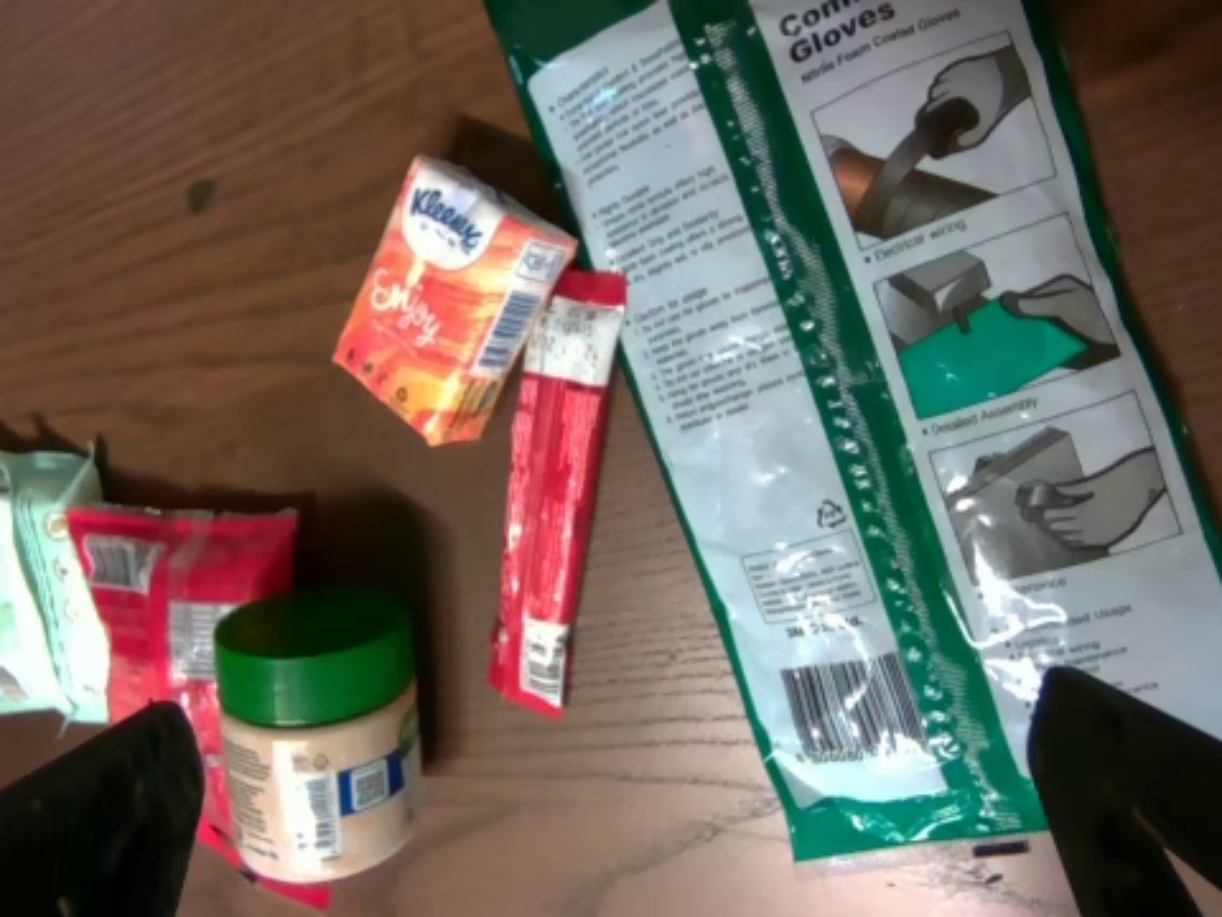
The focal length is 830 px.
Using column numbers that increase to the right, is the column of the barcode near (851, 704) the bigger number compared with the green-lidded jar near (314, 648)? Yes.
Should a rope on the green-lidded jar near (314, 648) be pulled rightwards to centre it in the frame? Yes.
